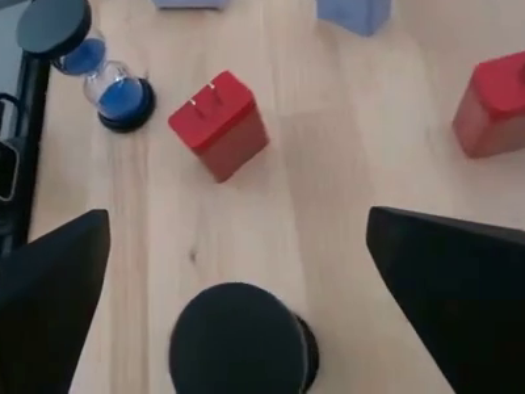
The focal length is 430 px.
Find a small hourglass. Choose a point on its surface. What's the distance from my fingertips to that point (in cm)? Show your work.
Where the fingertips would meet: at (247, 230), depth ~ 10.9 cm
Small hourglass: at (58, 37), depth ~ 23.1 cm
Ahead = object depth - fingertip depth = 23.1 - 10.9 = 12.2 cm
Right of the fingertips ~ -9.1 cm
Down from the fingertips ~ -8.4 cm
Total distance = sqrt(ahead**2 + right**2 + down**2) = sqrt(12.2**2 + (-9.1)**2 + (-8.4)**2) = 17.4 cm
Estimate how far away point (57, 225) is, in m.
0.299
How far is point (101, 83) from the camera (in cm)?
28.7
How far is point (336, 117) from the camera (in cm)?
26.9
